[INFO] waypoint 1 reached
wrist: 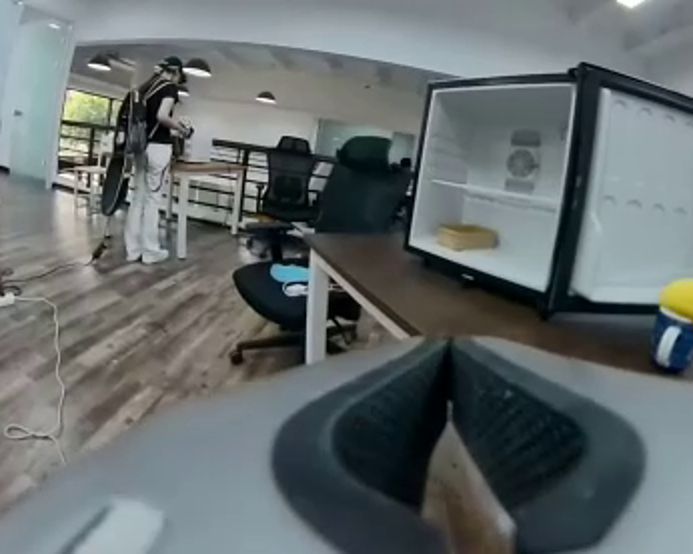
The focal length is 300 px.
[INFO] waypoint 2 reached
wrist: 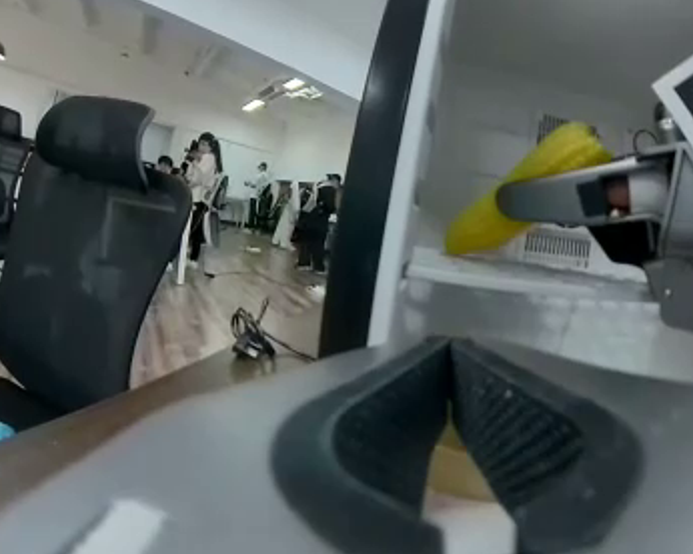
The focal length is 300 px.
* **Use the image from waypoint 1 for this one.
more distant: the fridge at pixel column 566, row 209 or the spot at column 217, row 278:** The spot at column 217, row 278
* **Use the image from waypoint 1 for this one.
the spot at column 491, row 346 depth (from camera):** 10 cm
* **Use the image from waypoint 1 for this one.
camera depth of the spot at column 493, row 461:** 9 cm
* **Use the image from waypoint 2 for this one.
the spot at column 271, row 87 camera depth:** 386 cm
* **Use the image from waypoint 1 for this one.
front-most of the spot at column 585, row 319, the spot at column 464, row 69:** The spot at column 585, row 319
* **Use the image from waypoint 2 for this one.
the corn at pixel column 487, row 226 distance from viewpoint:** 20 cm
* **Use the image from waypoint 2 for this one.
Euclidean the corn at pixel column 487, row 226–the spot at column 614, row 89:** 26 cm
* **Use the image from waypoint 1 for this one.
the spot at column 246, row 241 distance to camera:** 340 cm
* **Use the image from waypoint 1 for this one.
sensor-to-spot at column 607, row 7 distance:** 161 cm
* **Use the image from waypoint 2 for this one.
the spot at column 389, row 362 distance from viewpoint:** 10 cm
